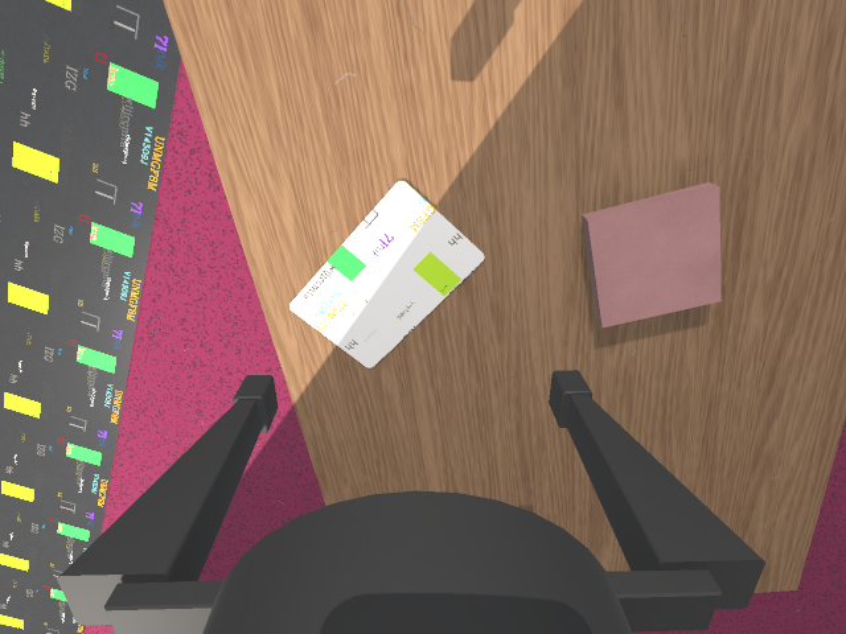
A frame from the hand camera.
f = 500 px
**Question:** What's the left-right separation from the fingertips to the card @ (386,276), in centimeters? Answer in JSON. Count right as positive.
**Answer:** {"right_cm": -1.2}

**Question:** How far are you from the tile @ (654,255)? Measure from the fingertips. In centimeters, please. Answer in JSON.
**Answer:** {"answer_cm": 12.8}

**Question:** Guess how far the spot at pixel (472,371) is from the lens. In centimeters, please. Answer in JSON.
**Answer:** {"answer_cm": 26.4}

